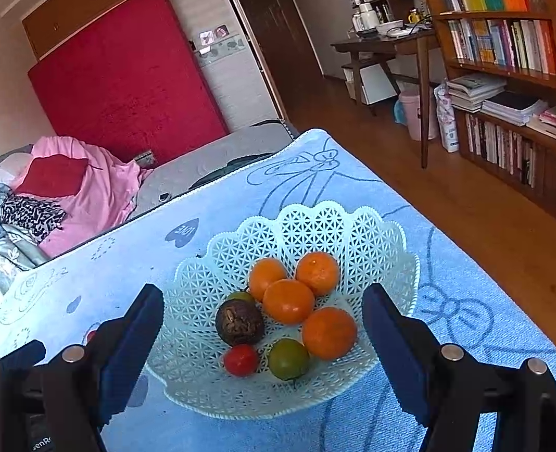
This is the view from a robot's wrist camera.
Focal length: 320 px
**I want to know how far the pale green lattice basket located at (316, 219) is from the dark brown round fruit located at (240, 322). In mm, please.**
124 mm

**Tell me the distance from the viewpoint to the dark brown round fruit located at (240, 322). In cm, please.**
24.3 cm

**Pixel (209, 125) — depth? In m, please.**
2.989 m

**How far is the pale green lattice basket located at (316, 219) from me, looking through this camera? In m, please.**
0.309 m

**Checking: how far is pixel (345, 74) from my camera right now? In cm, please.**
283.4 cm

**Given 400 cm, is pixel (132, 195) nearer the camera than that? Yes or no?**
yes

